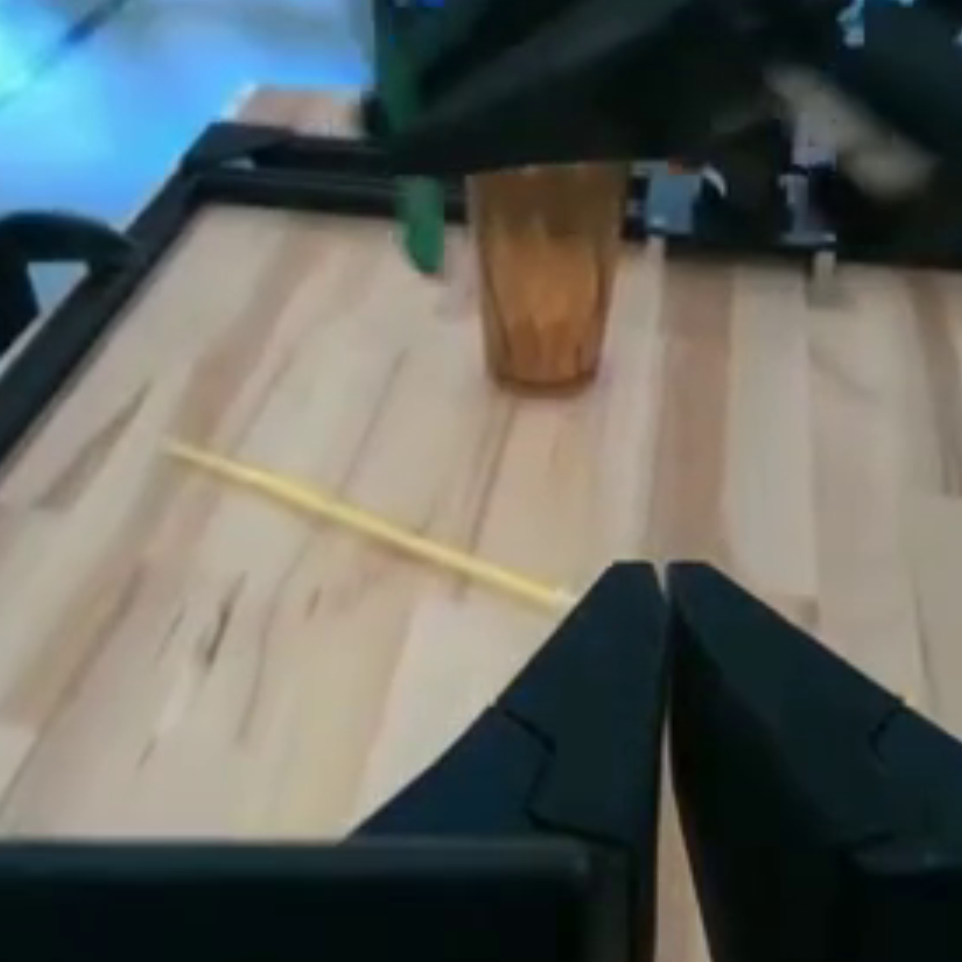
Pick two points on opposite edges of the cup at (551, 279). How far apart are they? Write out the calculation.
Actual size: about 6.7 cm
Edges: (480, 284), (613, 276)
Apparent size = sqrt((613 - 480)^2 + (284 - 276)^2) = 133 px
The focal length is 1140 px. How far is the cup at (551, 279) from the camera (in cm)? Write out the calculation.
Distance = focal length * actual size / apparent size = 1140 * 6.7 / 133 = 57.4 cm
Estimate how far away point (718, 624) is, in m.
0.090
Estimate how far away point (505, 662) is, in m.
0.477
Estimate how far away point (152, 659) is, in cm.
47.2
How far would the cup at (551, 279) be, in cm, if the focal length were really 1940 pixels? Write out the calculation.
Distance = focal length * actual size / apparent size = 1940 * 6.7 / 133 = 97.7 cm
